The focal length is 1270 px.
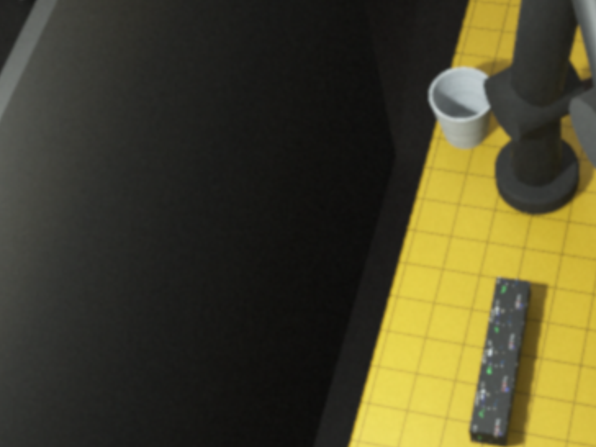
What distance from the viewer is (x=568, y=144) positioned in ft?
5.154

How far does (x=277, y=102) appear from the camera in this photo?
1.926 meters

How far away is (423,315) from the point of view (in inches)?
60.22

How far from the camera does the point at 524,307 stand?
57.80 inches

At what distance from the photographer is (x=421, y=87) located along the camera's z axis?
2.836 metres

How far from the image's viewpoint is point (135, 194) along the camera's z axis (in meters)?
1.490

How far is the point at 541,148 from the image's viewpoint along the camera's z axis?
1471mm

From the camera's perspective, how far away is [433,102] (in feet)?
5.178

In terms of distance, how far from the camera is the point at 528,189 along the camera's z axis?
1.548 meters
